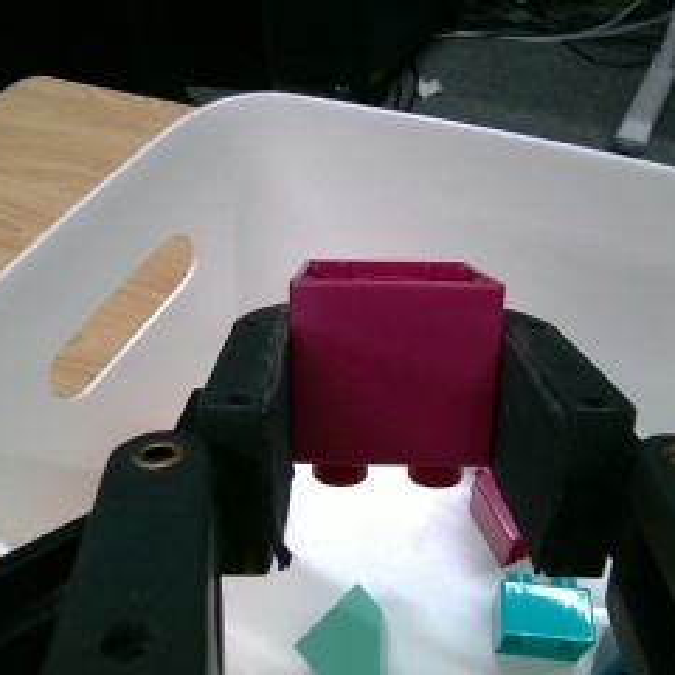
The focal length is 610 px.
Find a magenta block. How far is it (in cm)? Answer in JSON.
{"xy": [487, 513], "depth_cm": 26.2}
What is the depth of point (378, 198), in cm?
25.0
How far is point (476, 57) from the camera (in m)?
1.835
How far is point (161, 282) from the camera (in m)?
0.395
